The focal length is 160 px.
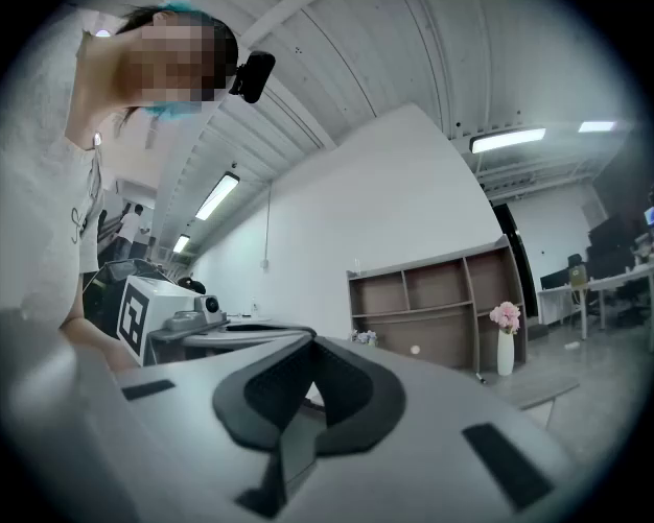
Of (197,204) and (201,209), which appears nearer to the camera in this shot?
(201,209)

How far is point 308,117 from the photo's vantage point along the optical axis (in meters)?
1.129

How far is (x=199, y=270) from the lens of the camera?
9.954 feet

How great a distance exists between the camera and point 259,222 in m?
1.910

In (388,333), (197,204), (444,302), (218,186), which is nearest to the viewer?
(444,302)

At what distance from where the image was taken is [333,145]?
56.63 inches

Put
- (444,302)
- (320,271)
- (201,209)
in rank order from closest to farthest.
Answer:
(444,302) → (320,271) → (201,209)

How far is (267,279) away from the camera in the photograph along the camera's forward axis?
1.550 meters

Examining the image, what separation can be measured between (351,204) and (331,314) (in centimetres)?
86.0

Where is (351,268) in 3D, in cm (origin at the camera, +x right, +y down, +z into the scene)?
(17.0, 5.1, 108.8)

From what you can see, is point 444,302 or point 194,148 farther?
point 194,148

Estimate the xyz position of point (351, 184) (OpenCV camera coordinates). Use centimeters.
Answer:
(21.2, -65.6, 125.8)

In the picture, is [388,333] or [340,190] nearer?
[388,333]

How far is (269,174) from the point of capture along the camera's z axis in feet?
6.418

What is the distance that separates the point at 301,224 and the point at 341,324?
37.53 inches

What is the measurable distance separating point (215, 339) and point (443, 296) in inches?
37.86

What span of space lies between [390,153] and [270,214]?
1.441 meters

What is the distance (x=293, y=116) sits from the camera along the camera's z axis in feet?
4.205

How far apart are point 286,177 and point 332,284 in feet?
4.993

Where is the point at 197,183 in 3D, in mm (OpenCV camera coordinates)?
(-1902, -1174, 1789)

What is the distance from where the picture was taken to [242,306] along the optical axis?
1.694 metres

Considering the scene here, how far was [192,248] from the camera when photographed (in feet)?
11.281

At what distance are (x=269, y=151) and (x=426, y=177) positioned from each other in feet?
5.723
